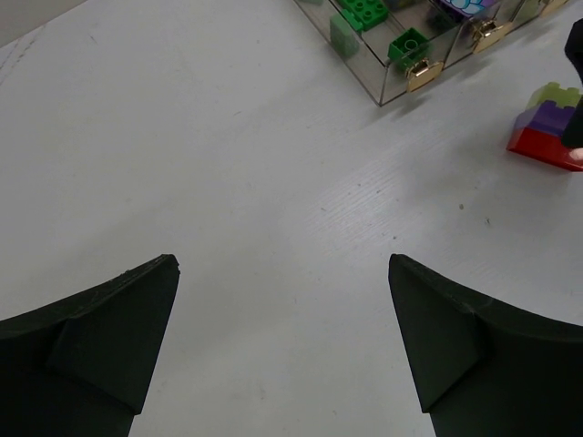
If the image were rotated 90 degrees clockwise, would the purple lego @ [547, 118] be above or below the green lego @ [371, 13]?
[A] above
[B] below
Answer: B
To get the green brick @ [342, 38] sliding away from the purple lego @ [547, 118], which side of it do I hit, right or left, camera view?
[A] right
[B] left
Answer: A
From the camera's view, which way should the gripper move to get away from the green brick @ [342, 38]: left or right?
[A] left
[B] right
Answer: A
